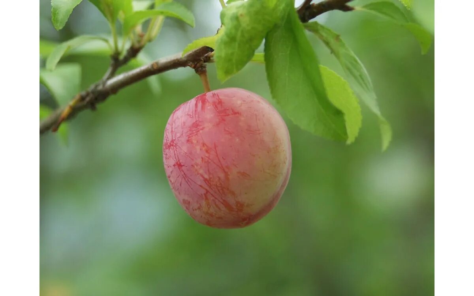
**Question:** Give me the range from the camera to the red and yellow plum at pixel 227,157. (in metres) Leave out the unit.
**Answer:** 0.192

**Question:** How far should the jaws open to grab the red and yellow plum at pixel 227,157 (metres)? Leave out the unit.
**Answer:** 0.046

